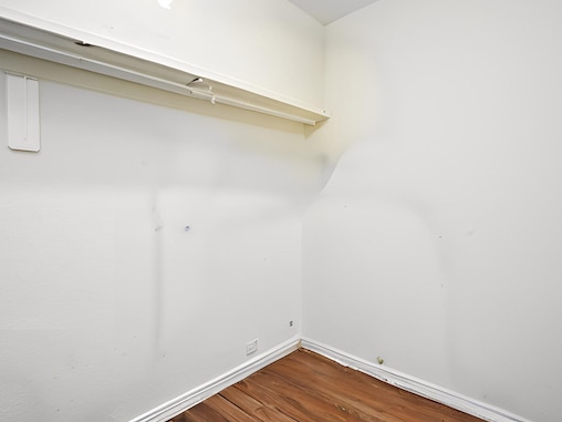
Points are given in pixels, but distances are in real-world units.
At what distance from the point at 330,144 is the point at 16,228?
1833 mm

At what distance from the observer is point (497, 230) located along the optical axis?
157 centimetres

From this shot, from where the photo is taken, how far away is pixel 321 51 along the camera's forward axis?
2.29 metres

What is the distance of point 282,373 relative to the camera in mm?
2081

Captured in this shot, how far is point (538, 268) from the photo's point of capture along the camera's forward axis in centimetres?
146

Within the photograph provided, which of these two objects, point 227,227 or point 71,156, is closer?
point 71,156

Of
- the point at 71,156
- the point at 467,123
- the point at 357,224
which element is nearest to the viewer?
the point at 71,156

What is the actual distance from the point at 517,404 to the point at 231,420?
150 cm

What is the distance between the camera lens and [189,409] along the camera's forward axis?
1.75 meters

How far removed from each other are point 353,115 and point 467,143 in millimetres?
764

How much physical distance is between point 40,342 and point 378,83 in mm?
2256

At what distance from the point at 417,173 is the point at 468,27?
83 centimetres

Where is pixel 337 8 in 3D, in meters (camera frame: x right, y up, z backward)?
(0.40, 1.41, -2.10)

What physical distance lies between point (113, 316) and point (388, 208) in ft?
5.43

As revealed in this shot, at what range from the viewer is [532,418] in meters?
1.49

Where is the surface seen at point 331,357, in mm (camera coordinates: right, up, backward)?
(383, -1097, -2270)

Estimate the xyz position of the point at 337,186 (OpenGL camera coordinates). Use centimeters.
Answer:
(43, 18, -223)

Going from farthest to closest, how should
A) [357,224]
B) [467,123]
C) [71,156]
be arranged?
[357,224], [467,123], [71,156]

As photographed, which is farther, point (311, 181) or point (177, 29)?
point (311, 181)

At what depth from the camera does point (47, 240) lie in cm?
128

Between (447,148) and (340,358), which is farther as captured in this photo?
(340,358)

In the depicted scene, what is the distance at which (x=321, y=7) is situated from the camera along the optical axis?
210cm

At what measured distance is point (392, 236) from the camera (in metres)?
1.95
